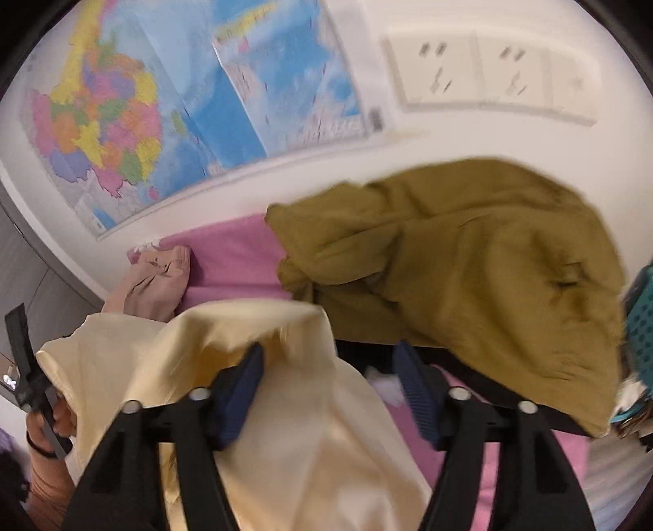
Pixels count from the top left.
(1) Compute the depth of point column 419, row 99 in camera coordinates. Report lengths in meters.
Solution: 0.230 m
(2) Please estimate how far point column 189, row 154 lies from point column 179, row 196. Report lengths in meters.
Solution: 0.117 m
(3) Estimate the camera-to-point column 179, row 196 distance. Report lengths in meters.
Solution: 0.430 m
